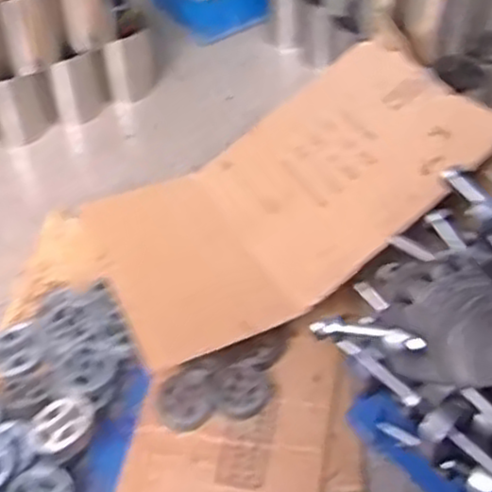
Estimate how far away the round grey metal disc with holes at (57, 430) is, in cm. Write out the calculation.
Edge pixels: (30, 426), (93, 426)
Real size ≈ 8.1 cm
Apparent size = 93 - 30 = 63 px
Focal length ≈ 750 px
Distance = focal length × real size / apparent size = 750 × 8.1 / 63 = 96.4 cm
